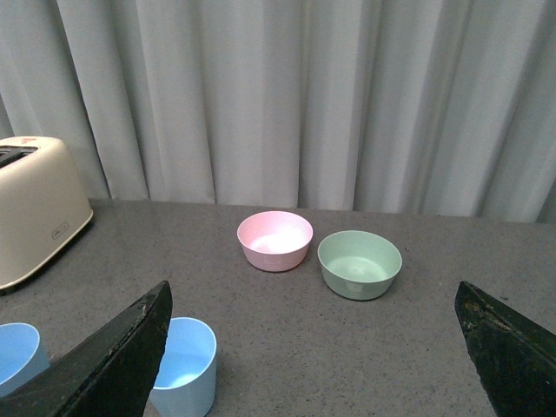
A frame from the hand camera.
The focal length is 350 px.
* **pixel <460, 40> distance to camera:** 56.3 cm
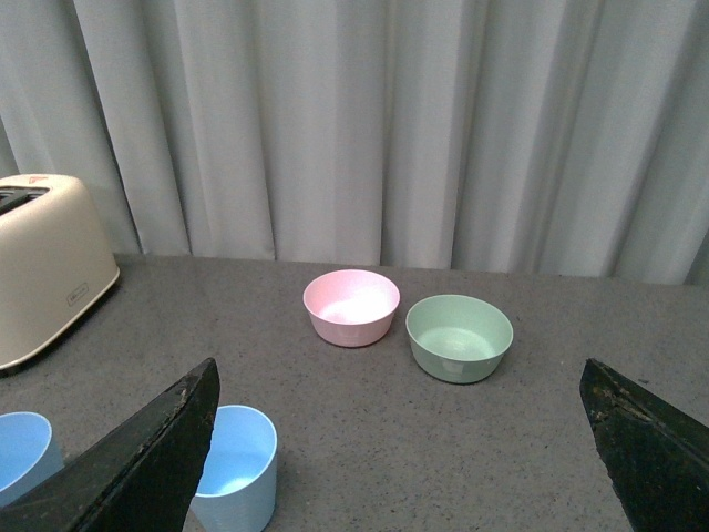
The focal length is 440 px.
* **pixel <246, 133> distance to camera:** 60.6 cm
